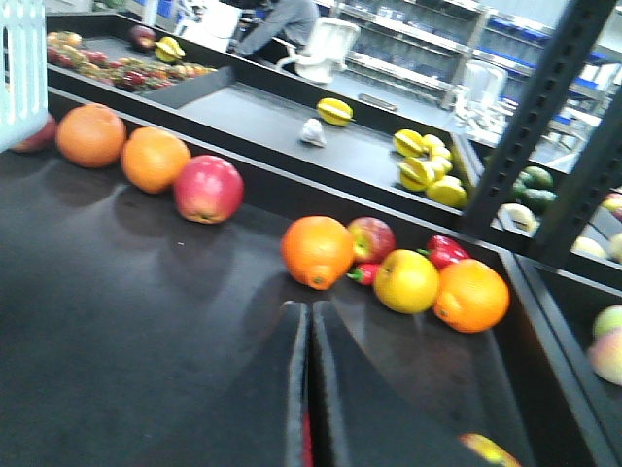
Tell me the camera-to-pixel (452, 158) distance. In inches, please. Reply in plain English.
Its depth is about 53.9 inches.

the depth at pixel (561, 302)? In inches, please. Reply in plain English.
Around 30.7 inches.

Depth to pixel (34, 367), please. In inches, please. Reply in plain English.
16.0 inches or so.

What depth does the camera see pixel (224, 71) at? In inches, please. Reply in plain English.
Looks like 57.6 inches.

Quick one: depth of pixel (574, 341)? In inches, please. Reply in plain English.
23.2 inches from the camera.

